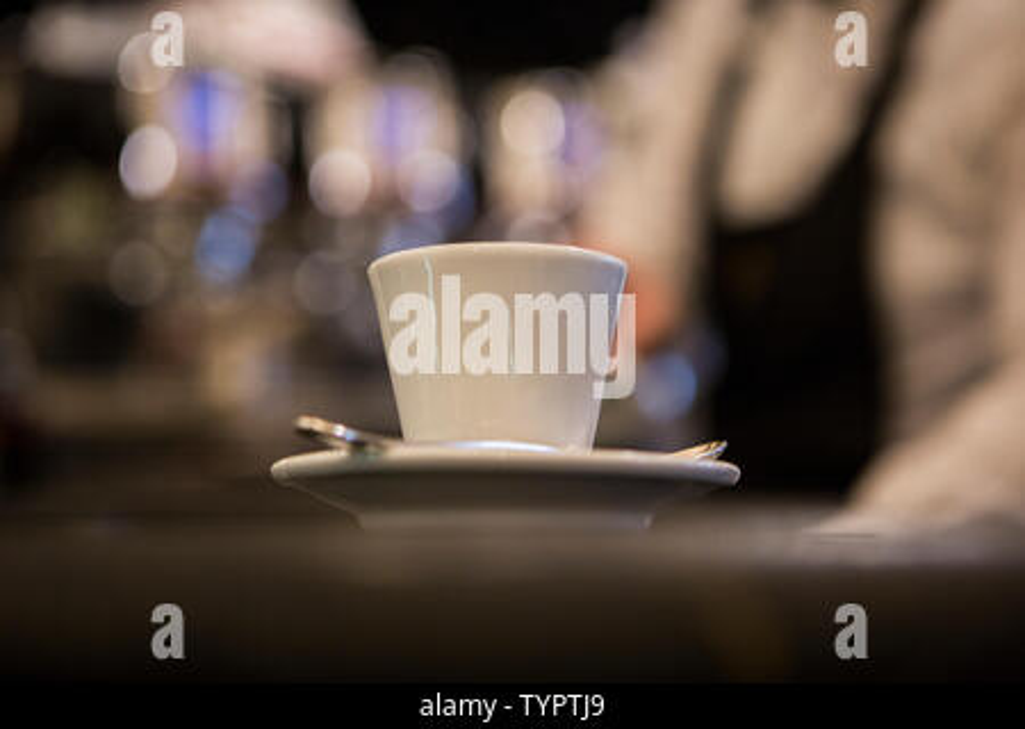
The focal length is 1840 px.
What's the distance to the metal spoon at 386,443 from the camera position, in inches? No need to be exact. 18 inches
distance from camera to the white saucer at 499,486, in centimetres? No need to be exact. 45 centimetres
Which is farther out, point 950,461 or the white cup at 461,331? point 950,461
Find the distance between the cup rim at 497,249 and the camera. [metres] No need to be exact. 0.49 metres
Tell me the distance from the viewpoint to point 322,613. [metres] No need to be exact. 0.47 metres
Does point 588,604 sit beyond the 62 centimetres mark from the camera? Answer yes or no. no
